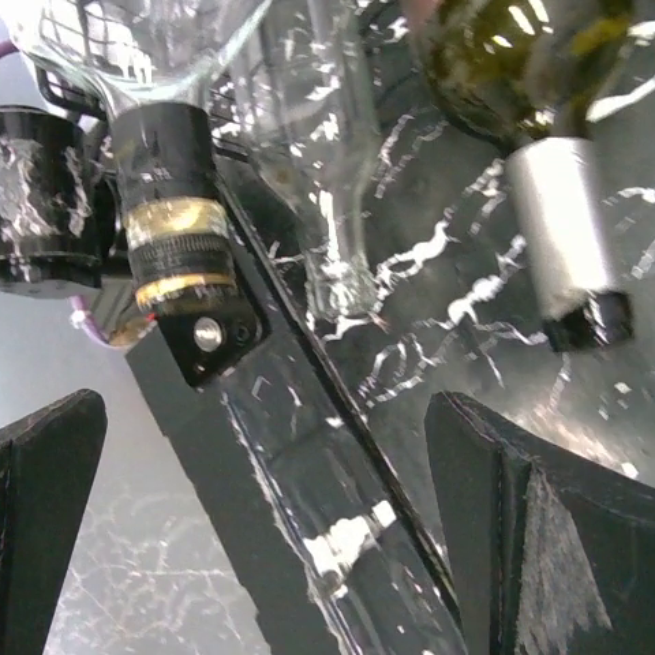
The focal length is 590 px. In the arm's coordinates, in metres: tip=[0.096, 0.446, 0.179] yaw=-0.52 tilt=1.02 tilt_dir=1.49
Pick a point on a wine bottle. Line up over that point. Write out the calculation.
Wine bottle: at (515, 55)
Going straight down, the gripper lands at: (465, 373)
Offset right in the picture ≈ 0.043 m
Offset up in the picture ≈ 0.111 m
Picture right, in the arm's axes = (cos(yaw), sin(yaw)) = (cos(-0.52), sin(-0.52)) = (0.868, -0.497)
Picture up, in the arm's axes = (-sin(yaw), cos(yaw)) = (0.497, 0.868)
Move = offset right * picture right + offset up * picture up = 0.043 * (0.868, -0.497) + 0.111 * (0.497, 0.868) = (0.092, 0.075) m
Target = tip + move = (0.096, 0.446) + (0.092, 0.075) = (0.188, 0.521) m
Distance to move = sqrt(0.092^2 + 0.075^2) = 0.119 m
Already lined up (within 0.02 m)? 0.119 >= 0.02, so no
